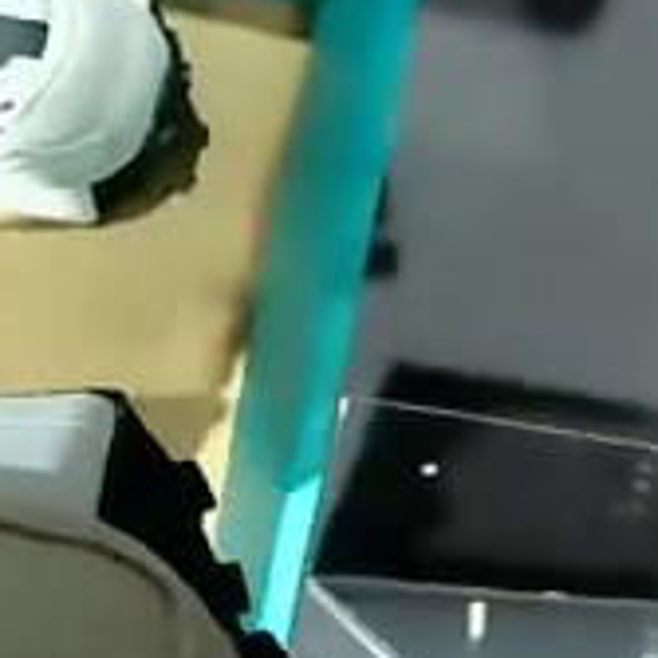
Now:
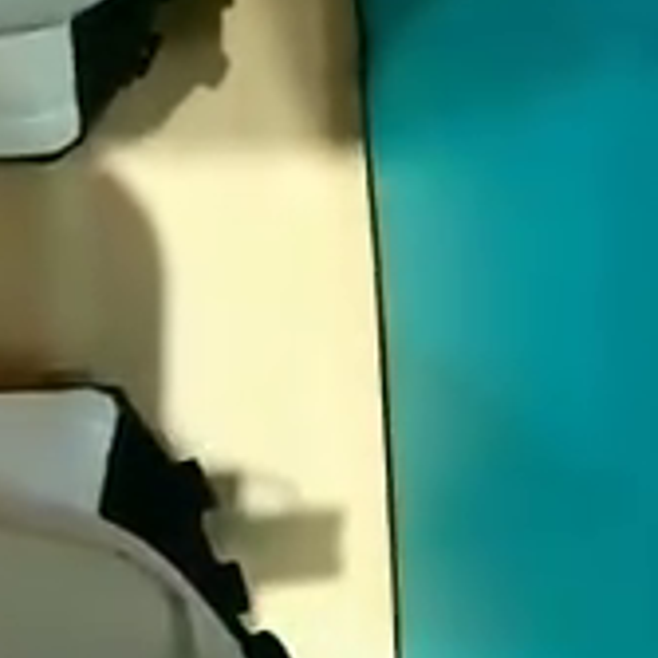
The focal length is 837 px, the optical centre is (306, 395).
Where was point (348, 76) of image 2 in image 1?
[270, 198]
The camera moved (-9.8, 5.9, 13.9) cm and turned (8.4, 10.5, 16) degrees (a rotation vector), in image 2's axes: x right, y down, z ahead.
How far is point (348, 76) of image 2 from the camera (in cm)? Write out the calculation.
In image 1: (270, 198)
Lens distortion: too large to triangulate
Depth by eye ≈ 18.7 cm
